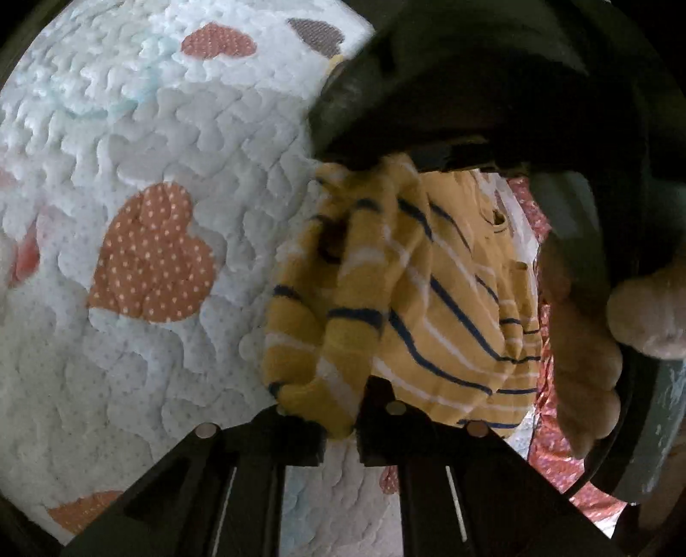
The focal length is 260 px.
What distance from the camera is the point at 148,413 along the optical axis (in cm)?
7.3

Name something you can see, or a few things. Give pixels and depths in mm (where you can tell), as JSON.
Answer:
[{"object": "small yellow garment", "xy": [428, 300]}, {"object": "white quilted bedcover", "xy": [150, 128], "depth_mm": 86}]

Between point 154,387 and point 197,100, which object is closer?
point 154,387

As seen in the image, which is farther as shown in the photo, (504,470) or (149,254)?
(149,254)

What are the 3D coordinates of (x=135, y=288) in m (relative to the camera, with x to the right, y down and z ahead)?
(-0.079, 0.000, 0.079)

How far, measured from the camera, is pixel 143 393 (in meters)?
0.074

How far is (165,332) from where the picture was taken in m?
0.085

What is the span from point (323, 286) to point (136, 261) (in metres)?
0.080

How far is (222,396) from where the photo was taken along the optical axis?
0.094m

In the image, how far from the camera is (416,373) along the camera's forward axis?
143mm

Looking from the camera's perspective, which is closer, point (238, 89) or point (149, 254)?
point (149, 254)

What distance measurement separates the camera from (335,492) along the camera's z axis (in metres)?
0.116

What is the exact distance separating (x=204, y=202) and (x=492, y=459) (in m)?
0.143

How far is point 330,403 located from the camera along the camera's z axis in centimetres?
8.2

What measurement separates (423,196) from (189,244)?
115 mm

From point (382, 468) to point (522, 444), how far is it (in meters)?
0.463

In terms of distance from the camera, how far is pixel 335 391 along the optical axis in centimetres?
8.3

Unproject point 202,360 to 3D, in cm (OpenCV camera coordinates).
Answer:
(-5.5, 2.9, 9.2)
